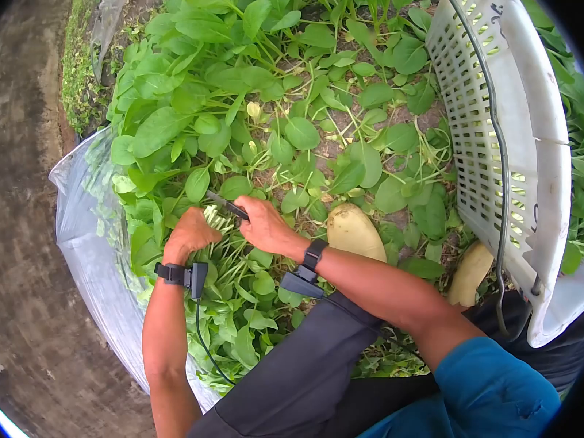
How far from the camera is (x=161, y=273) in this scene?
12.89 inches

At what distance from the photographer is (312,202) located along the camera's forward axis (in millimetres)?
452

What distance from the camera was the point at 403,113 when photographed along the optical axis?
1.081 ft

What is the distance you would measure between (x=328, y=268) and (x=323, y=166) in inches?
7.76

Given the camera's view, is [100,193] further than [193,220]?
Yes

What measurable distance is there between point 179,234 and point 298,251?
21.3cm

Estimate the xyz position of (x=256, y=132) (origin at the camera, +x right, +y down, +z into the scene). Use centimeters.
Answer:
(-7.6, -19.1, 46.1)

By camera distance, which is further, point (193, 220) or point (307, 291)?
point (193, 220)

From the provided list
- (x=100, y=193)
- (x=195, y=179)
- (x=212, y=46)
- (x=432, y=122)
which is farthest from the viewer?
(x=100, y=193)

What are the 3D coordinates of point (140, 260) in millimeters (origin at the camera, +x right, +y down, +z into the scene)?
(-317, 89, 386)

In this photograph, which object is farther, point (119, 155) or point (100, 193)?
point (100, 193)

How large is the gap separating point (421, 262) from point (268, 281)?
1.026ft

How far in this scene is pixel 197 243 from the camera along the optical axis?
0.382 meters

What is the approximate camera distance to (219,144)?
39.8 centimetres

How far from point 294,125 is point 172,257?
312 mm

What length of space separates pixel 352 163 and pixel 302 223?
0.178 m

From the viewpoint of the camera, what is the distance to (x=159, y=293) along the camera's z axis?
1.020ft

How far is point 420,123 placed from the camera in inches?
12.74

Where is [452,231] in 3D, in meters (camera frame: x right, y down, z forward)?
(0.321, 0.024, 0.361)

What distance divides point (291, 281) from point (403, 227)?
24.9cm

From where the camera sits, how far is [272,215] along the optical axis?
1.288ft

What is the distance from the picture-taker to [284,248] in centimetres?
36.0

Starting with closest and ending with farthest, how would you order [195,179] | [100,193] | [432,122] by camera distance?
[432,122], [195,179], [100,193]
